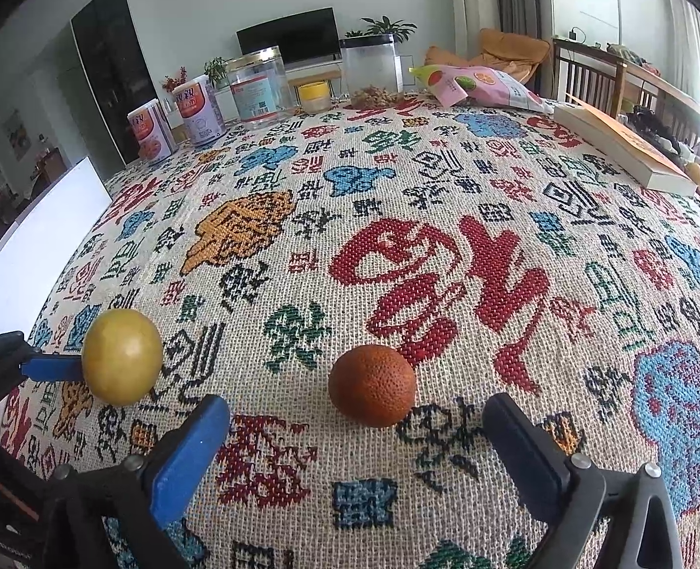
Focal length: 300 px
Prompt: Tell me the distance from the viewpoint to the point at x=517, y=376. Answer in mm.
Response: It's roughly 113 millimeters from the lens.

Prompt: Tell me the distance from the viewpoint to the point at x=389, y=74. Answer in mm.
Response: It's roughly 361 millimeters from the lens.

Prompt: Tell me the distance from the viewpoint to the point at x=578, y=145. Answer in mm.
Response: It's roughly 268 millimeters from the lens.

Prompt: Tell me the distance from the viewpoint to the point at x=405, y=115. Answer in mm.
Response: It's roughly 358 millimeters from the lens.

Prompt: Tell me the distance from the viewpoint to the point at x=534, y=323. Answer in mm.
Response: It's roughly 129 millimeters from the lens.

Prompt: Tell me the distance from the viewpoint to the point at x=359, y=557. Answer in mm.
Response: It's roughly 75 millimeters from the lens.

